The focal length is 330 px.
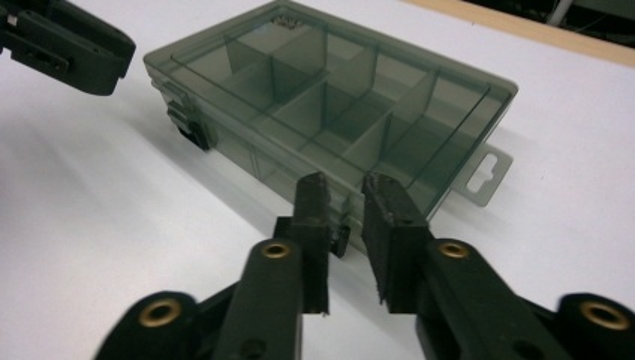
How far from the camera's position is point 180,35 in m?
0.329

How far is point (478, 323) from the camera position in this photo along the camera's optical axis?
49mm

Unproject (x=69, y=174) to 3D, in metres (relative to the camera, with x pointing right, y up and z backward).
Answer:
(-0.162, 0.003, -0.211)

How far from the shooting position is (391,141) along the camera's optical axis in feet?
0.693

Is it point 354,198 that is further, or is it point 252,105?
point 252,105

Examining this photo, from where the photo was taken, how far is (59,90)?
0.882 feet

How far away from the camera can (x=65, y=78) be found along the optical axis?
152mm

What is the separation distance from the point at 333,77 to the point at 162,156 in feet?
0.415

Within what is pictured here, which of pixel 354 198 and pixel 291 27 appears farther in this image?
pixel 291 27

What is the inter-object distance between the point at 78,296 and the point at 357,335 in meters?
0.138

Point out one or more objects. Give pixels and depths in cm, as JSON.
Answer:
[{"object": "box", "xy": [337, 98], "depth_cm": 22.4}]

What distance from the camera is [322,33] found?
26.0cm

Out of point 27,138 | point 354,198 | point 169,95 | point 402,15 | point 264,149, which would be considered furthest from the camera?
point 402,15

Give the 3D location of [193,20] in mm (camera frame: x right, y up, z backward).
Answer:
(-133, 171, -349)

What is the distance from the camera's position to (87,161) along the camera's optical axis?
0.219 meters

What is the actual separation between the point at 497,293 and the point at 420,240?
0.062 feet

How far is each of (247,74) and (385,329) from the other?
0.567ft

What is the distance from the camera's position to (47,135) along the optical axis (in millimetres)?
234
